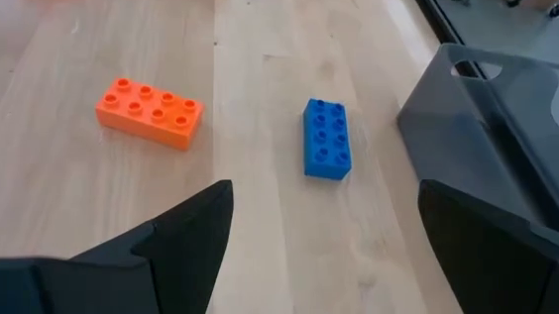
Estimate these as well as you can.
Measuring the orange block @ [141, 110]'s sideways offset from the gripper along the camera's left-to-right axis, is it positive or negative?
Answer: negative
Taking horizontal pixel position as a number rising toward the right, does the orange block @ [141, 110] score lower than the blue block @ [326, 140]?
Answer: yes
